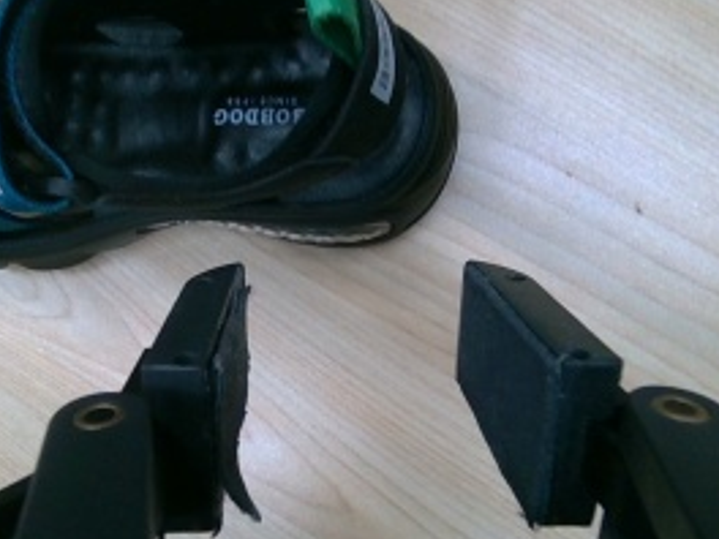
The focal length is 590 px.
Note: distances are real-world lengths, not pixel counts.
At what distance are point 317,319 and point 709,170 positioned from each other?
0.13m

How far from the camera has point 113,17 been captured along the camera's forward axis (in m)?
0.17

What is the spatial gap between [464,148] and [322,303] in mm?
70

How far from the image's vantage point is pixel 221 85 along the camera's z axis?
176 mm

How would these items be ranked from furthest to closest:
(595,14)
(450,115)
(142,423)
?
(595,14) → (450,115) → (142,423)

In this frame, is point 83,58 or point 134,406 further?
point 83,58

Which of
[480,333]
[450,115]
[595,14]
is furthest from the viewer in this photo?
[595,14]

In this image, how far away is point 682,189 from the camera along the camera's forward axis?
0.20 meters

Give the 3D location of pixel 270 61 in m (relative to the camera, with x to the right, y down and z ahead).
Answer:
(-0.027, -0.062, 0.175)

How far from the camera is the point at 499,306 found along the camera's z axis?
9.1 cm

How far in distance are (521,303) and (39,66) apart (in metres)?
0.11

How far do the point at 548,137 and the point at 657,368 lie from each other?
8.1 centimetres

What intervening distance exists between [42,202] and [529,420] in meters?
0.10

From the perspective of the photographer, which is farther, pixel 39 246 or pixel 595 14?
pixel 595 14

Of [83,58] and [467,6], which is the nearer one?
[83,58]

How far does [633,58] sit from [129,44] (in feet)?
0.54

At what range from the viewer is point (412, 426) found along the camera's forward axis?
19.2 centimetres

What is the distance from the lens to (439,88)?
17.2cm

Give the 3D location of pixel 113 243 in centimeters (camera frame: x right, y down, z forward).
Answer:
(-8.2, -0.9, 19.0)

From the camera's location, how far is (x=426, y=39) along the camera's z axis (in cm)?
20.5

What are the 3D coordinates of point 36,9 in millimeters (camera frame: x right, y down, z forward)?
(-68, -55, 118)

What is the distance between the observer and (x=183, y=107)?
0.18 m

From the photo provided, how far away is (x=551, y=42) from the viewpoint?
0.20 metres
